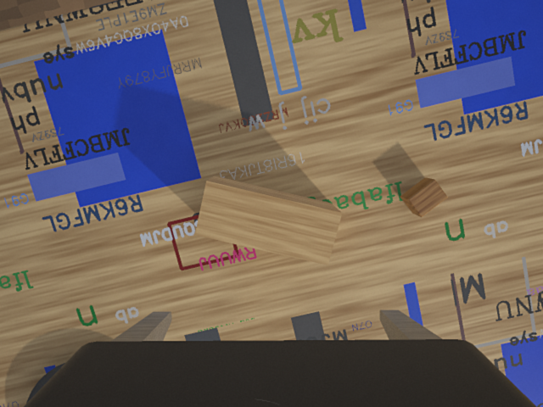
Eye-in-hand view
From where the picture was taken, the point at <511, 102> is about 354 mm away.
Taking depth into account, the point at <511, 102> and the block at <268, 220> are 248 mm apart.
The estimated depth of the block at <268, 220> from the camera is 311 mm.
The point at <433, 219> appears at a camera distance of 368 mm.
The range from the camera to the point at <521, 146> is 360 mm.
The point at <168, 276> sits 371 mm from the camera.
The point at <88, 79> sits 342 mm from the camera.
